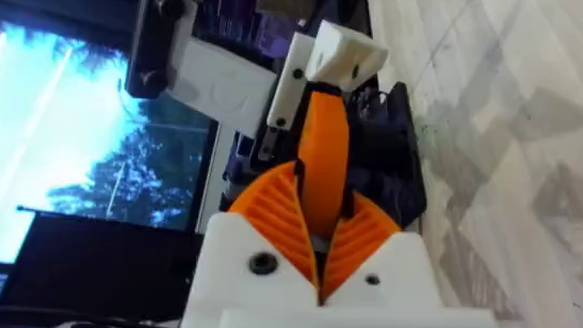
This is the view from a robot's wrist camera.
What's the camera depth reading for point (75, 44), in m? Just the number.

2.63

Depth estimate for point (199, 190), please. (Unit: m) Just the number.

2.72

Which is at a greater distance from the camera, point (177, 35) or point (70, 70)?

point (70, 70)

How far is point (64, 243) from me, looking through this camera, in m? Just the number.

1.65

